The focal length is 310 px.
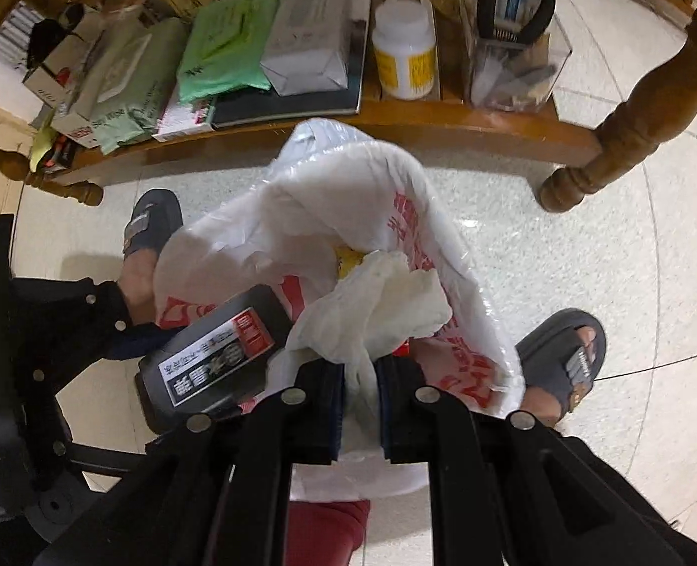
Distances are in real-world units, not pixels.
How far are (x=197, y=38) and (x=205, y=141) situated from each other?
122 millimetres

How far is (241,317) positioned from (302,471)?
131 millimetres

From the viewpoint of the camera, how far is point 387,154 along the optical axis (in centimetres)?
18.8

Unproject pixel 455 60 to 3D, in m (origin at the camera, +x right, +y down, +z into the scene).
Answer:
(0.102, -0.214, 0.227)

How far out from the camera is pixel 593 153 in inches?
8.15

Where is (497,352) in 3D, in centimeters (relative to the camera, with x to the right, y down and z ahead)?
(8.9, 4.3, 16.7)

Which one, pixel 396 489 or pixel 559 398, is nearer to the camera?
pixel 396 489

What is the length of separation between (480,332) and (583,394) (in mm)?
257

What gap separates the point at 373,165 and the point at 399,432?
17.7 cm

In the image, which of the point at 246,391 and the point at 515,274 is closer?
the point at 246,391

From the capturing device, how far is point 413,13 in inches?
5.91

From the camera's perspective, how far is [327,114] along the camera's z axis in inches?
9.39

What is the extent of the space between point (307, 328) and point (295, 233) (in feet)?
0.509

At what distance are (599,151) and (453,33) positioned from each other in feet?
0.634

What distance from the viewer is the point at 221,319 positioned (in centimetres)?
15.4

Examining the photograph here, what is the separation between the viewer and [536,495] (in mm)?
42

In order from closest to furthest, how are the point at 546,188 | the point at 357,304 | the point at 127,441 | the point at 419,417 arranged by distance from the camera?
the point at 419,417 < the point at 357,304 < the point at 546,188 < the point at 127,441

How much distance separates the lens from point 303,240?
0.945 ft

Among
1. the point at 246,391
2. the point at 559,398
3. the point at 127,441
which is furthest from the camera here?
the point at 127,441

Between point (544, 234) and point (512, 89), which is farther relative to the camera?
point (544, 234)

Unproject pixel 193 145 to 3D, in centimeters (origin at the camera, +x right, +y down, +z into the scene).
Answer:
(-17.5, -14.9, 28.8)

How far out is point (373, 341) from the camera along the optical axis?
10.1 cm

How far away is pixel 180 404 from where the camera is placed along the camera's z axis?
141 millimetres
